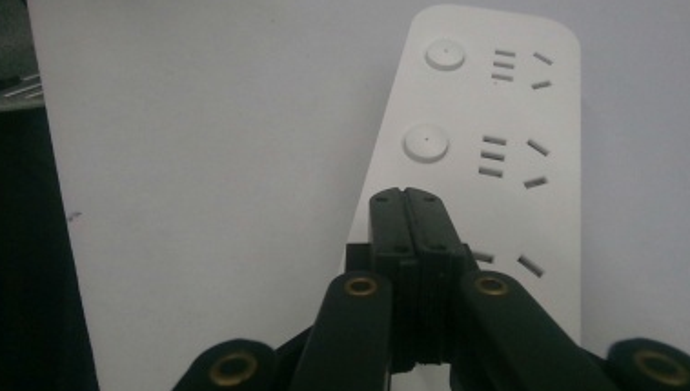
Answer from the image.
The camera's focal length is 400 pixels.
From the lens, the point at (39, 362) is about 137 mm away.
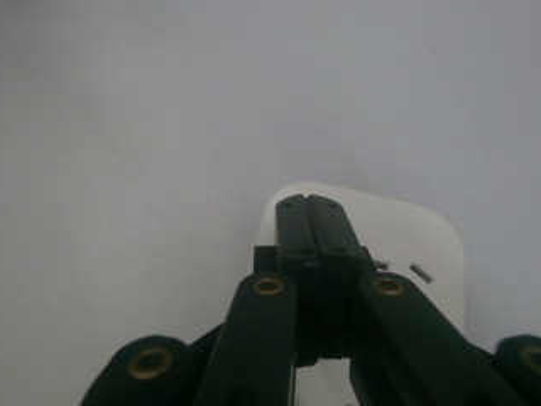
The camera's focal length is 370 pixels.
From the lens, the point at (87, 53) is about 179 mm away.
